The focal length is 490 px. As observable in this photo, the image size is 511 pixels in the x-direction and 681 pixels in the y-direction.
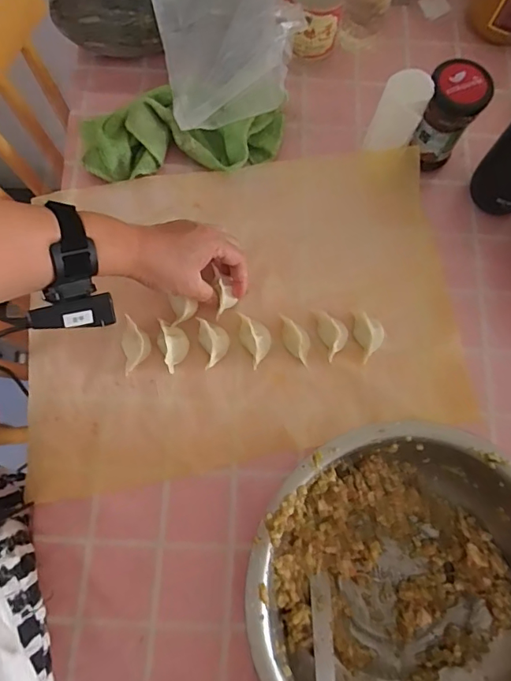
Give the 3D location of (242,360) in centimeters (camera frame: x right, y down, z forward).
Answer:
(-1.4, 2.2, 52.7)

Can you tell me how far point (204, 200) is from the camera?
579mm

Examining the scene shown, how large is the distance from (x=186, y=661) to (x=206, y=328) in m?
0.336

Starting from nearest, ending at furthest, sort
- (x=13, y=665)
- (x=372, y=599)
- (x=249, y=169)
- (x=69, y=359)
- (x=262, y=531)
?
(x=13, y=665), (x=262, y=531), (x=372, y=599), (x=69, y=359), (x=249, y=169)

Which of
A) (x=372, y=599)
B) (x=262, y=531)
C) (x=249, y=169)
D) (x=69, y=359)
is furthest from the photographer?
(x=249, y=169)

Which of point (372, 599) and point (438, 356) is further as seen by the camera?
point (438, 356)

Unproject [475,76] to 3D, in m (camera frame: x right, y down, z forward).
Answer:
(0.224, -0.270, 0.500)

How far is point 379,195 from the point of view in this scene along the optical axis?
0.566m

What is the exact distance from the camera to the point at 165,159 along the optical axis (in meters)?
0.593

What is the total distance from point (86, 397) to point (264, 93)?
0.383 meters

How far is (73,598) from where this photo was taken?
481 mm

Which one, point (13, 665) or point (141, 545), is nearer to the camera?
point (13, 665)

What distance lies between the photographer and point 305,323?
1.779ft

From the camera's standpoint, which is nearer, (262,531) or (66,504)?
(262,531)

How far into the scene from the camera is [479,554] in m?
0.458

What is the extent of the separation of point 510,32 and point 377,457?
571mm

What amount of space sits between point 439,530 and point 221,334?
29.6 centimetres

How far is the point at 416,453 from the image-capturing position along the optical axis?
46.5 centimetres

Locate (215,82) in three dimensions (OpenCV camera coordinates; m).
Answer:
(-0.045, -0.289, 0.548)

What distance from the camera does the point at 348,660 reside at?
0.451m

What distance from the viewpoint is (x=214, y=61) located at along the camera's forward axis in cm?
55.5

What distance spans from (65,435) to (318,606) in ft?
0.976

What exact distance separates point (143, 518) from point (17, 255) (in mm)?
275
